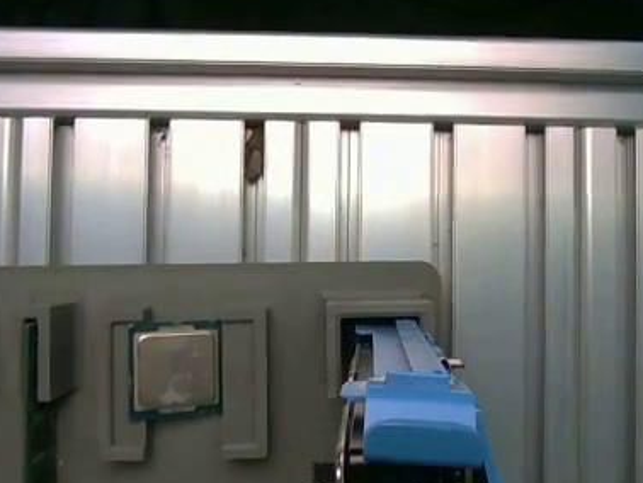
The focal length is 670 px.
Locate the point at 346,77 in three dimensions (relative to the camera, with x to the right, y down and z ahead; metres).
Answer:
(0.011, -0.071, 0.289)

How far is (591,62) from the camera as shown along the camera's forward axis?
0.920 ft

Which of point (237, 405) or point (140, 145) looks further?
point (140, 145)

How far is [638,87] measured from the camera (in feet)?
0.92

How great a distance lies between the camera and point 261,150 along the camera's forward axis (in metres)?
0.29

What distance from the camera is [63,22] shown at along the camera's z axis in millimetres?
1115

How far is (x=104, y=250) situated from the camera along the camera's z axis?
28.6 centimetres

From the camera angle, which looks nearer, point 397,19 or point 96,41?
point 96,41

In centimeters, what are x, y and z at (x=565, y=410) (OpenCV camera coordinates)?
(10.4, 7.2, 28.0)

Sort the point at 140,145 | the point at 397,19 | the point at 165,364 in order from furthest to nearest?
1. the point at 397,19
2. the point at 140,145
3. the point at 165,364

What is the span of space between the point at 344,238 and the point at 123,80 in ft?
0.38

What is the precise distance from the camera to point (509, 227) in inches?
11.13

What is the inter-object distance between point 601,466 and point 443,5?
37.32 inches

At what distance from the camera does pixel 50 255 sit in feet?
0.94

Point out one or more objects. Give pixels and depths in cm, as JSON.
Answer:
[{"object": "chip", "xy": [174, 368], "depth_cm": 26.7}, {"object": "grey tray", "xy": [286, 298], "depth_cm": 27.4}]

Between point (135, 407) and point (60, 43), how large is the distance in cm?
15.4

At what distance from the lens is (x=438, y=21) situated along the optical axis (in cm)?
108.9

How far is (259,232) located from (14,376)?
112 mm
